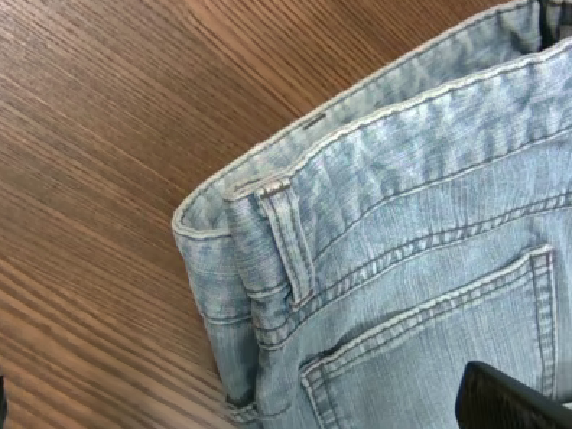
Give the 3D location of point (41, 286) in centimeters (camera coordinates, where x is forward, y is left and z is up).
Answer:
(18.8, 10.4, -3.1)

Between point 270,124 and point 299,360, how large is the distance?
107mm

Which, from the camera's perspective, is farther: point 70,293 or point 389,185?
point 389,185

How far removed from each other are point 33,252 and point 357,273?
14.2 centimetres

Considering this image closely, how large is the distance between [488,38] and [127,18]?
16.0 cm

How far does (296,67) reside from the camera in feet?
0.681

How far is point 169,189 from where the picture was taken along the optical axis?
0.199 meters

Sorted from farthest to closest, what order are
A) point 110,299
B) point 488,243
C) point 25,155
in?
1. point 488,243
2. point 110,299
3. point 25,155

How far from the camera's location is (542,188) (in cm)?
25.1

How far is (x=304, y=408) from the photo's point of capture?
221 millimetres

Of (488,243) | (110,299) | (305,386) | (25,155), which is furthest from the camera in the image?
(488,243)

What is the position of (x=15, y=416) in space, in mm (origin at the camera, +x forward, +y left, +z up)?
(194, 120, -90)

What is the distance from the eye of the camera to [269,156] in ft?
0.647

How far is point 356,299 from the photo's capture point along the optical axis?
0.222 meters

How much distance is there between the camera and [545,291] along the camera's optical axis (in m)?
0.265

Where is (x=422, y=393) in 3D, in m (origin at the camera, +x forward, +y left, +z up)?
(0.244, -0.068, -0.091)

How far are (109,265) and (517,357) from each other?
0.722ft

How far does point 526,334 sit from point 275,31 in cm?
20.6

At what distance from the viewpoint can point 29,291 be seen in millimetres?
187

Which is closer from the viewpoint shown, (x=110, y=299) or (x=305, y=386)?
(x=110, y=299)

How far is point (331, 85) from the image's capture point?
214 millimetres

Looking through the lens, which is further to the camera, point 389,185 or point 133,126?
point 389,185

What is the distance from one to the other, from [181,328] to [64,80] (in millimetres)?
118
